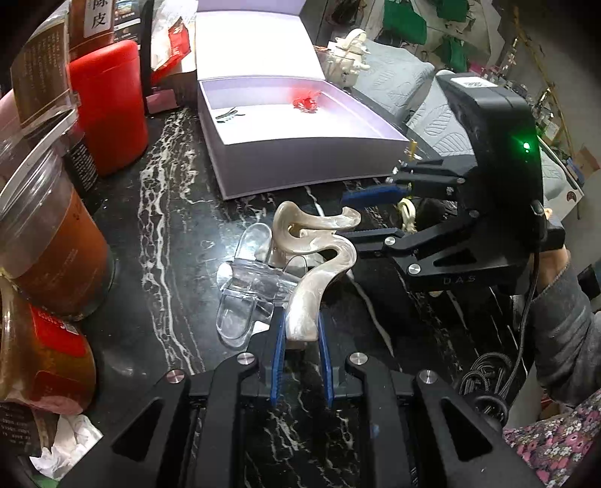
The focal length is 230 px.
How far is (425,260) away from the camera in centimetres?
11.7

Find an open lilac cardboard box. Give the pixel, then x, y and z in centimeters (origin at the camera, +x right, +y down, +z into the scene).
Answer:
(301, 176), at (0.2, -7.6, 22.0)

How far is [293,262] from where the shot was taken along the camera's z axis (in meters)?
0.146

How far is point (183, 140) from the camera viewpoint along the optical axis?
0.808 ft

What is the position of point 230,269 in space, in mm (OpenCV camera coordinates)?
(-44, 10, 142)

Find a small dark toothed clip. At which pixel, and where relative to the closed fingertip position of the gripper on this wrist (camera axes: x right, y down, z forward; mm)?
(227, 115), offset (-106, -241, 155)

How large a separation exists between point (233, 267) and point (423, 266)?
0.114 m

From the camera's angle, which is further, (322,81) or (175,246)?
(322,81)

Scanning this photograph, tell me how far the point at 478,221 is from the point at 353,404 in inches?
4.92

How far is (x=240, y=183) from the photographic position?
0.193 m

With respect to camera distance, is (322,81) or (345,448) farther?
(322,81)

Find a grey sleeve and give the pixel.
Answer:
(564, 330)

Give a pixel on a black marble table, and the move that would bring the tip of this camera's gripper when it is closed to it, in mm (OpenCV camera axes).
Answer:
(162, 210), offset (-125, -74, 51)

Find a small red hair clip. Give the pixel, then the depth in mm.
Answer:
(306, 103), 334 mm

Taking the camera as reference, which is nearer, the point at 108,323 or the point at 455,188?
the point at 108,323

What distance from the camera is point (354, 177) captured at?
25.5 centimetres

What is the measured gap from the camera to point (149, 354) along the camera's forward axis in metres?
0.118

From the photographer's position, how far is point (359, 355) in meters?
0.079

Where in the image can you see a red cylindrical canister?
(109,109)

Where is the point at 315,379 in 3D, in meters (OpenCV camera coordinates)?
(0.010, 0.081, 0.134)

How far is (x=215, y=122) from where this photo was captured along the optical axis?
6.92 inches

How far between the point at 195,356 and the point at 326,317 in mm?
88

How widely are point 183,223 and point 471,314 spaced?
0.293 meters
